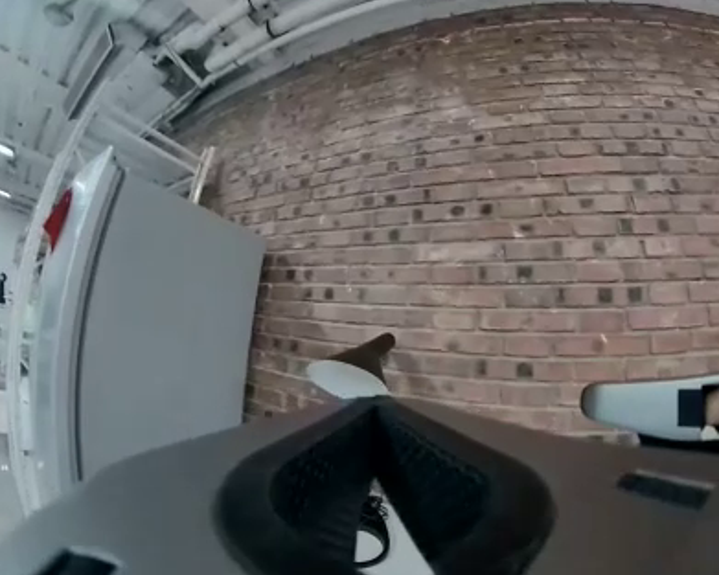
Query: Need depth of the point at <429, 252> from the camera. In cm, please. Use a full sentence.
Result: The range from the camera to the point at <429, 252> is 73.0 centimeters.
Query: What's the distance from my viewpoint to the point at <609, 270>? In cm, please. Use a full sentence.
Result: The camera's distance to the point at <609, 270> comes out to 52.9 centimeters.
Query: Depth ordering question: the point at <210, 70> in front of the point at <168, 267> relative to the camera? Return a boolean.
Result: False
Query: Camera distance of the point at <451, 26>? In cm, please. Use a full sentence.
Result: Looking through the camera, the point at <451, 26> is about 83.4 centimeters away.
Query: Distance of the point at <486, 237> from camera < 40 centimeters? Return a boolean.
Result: False
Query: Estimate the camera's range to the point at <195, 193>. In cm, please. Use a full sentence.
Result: The photo places the point at <195, 193> at a depth of 113.2 centimeters.
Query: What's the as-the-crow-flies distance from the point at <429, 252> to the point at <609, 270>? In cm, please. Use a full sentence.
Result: The vector from the point at <429, 252> to the point at <609, 270> has a length of 46.2 centimeters.
